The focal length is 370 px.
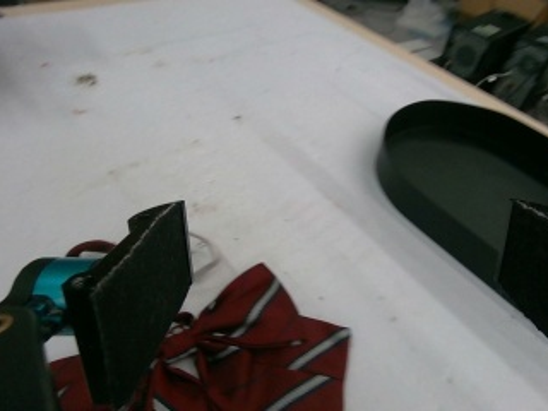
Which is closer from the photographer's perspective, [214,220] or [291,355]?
[291,355]

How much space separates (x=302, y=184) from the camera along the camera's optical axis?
29.1 centimetres

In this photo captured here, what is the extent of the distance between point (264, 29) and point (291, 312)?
40.7cm

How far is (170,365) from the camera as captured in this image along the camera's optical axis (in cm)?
18.8

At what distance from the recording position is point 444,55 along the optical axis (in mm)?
1453

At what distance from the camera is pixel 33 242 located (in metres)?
0.244

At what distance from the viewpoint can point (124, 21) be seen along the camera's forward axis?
476 millimetres

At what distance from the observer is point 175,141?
319mm

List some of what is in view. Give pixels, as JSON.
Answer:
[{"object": "tie", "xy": [268, 341]}]

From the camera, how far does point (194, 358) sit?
0.194m

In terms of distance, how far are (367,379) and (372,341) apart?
0.070ft

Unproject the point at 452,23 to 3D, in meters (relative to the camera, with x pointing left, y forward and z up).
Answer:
(-1.167, 2.325, 1.191)

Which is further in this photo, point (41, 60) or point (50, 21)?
point (50, 21)

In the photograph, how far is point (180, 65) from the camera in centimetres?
40.9

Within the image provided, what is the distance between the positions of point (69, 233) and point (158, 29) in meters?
0.321

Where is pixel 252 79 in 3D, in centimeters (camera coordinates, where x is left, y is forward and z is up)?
(2.2, 39.9, 13.4)

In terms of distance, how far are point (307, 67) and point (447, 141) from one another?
0.181 meters

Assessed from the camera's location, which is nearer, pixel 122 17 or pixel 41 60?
pixel 41 60
